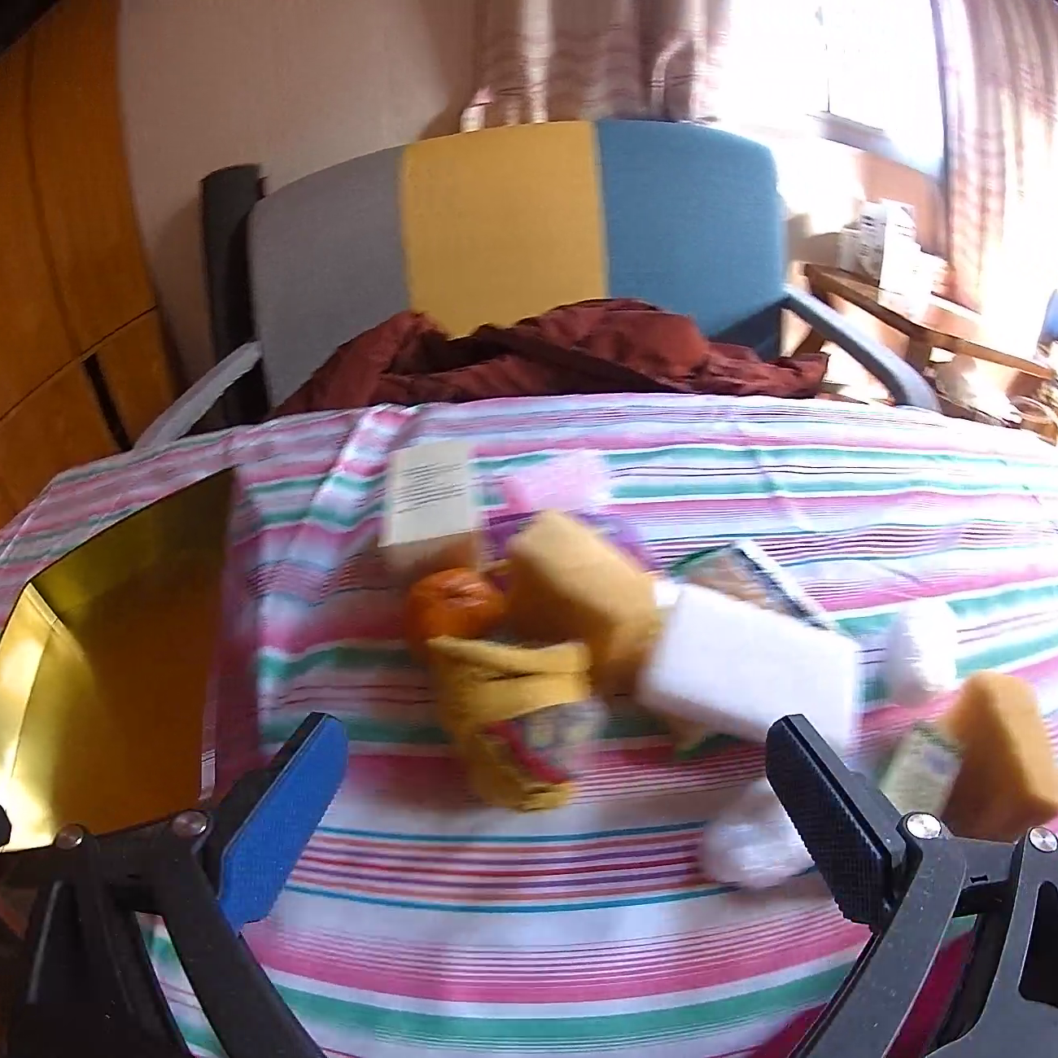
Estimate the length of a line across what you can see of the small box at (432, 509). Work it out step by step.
Actual span: about 5.3 cm
Endpoints: (382, 518), (479, 502)
Apparent span = sqrt((479 - 382)^2 + (518 - 502)^2) = 98 px
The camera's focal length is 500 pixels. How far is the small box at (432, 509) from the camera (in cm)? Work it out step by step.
Distance = focal length * actual span / apparent span = 500 * 5.3 / 98 = 27.0 cm
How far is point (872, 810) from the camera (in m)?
0.067
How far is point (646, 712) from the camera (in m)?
0.225
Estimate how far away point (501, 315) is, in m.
0.872
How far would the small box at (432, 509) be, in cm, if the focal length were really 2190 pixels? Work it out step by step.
Distance = focal length * actual span / apparent span = 2190 * 5.3 / 98 = 118.4 cm
